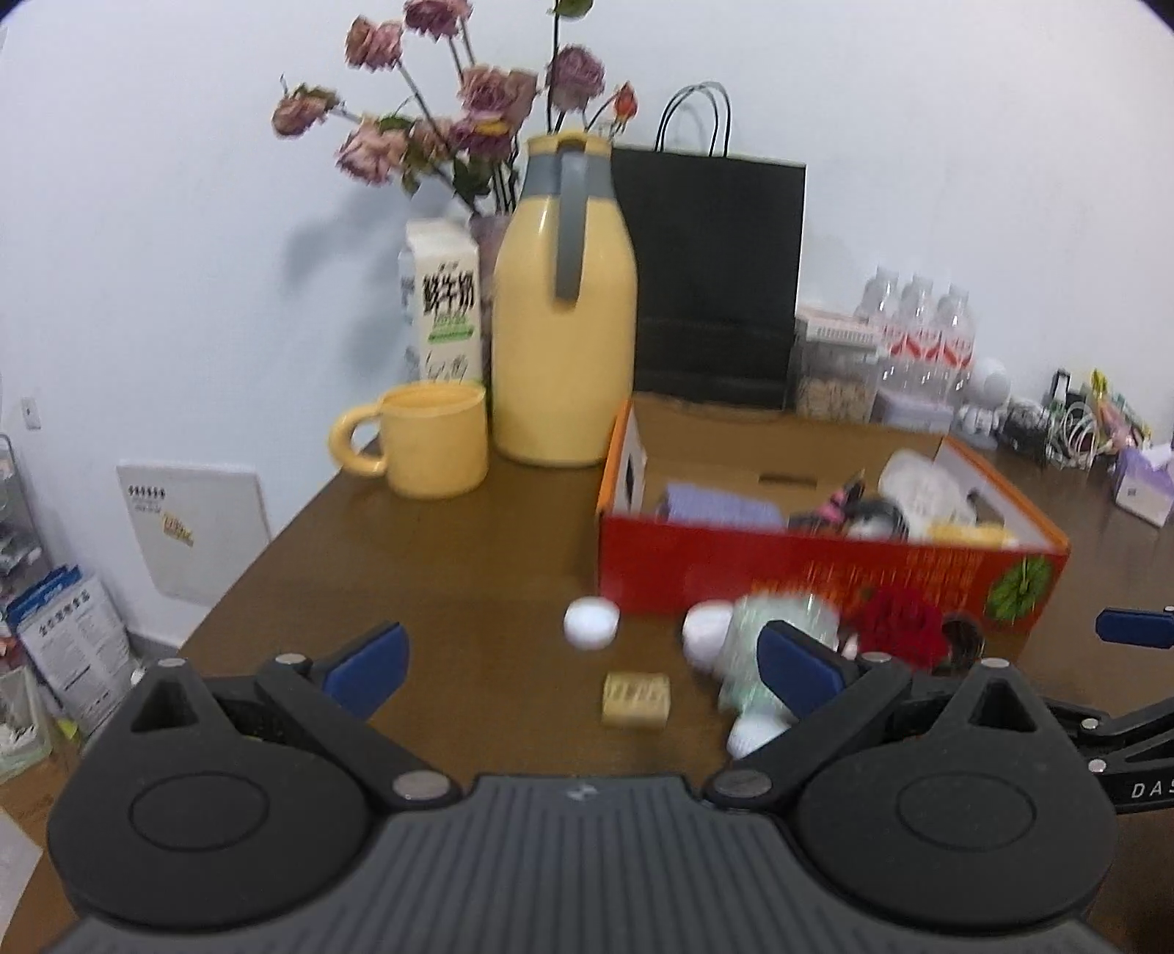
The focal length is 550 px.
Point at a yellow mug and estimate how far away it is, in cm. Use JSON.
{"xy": [434, 428], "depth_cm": 42.9}
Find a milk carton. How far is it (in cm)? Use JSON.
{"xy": [438, 260], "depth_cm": 52.1}
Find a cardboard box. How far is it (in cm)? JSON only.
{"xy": [768, 455], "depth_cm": 49.6}
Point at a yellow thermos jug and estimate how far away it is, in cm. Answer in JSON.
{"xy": [564, 276], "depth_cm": 42.2}
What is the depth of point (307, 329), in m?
0.732
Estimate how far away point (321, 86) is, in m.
0.566
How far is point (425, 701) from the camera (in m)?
0.254
